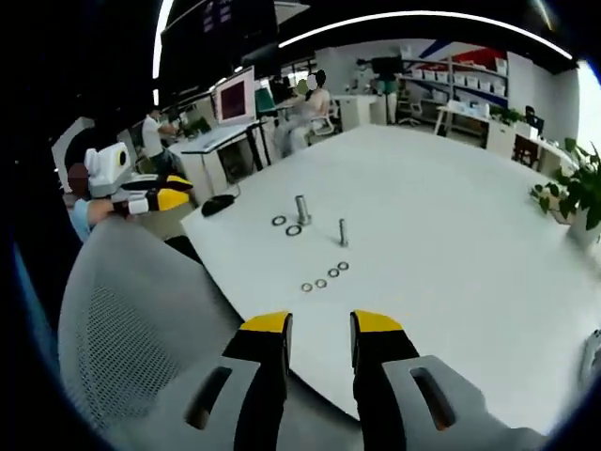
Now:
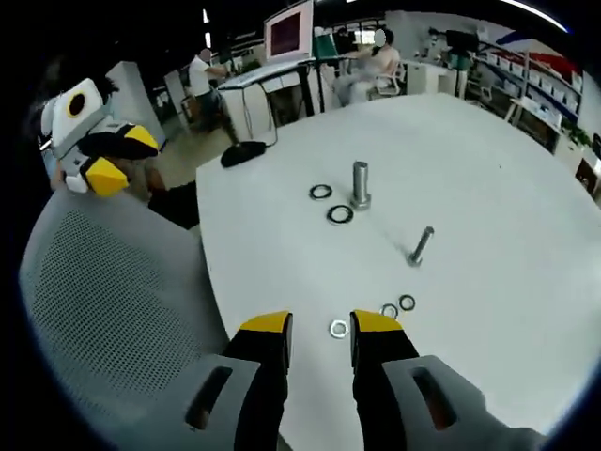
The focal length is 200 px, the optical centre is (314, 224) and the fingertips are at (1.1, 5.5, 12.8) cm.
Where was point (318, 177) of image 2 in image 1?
[276, 211]
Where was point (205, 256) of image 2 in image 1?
[209, 278]
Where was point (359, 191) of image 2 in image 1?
[302, 214]
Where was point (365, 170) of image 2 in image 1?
[303, 199]
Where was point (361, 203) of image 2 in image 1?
[305, 221]
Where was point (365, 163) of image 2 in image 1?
[302, 195]
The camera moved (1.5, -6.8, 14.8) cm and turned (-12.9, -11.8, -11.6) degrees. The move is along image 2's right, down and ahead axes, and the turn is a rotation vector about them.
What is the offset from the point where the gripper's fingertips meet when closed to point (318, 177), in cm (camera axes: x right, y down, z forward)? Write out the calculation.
In image 1: (276, 211)
Lens distortion: too large to triangulate
Depth by eye ~ 32.9 cm
Right of the camera ~ 0.8 cm
Down from the camera ~ -8.0 cm
From the fingertips = (right, down, depth) - fingertips = (0.8, -8.0, 32.9) - (1.1, 5.5, 12.8) = (-0.3, -13.5, 20.1) cm
Between the fingers? no
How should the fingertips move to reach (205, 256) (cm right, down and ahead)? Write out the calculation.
In image 1: (209, 278)
Lens distortion: too large to triangulate
Depth by eye ~ 27.4 cm
Right of the camera ~ -17.0 cm
Down from the camera ~ 4.9 cm
From the fingertips = (right, down, depth) - fingertips = (-17.0, 4.9, 27.4) - (1.1, 5.5, 12.8) = (-18.1, -0.6, 14.6) cm
Between the fingers? no
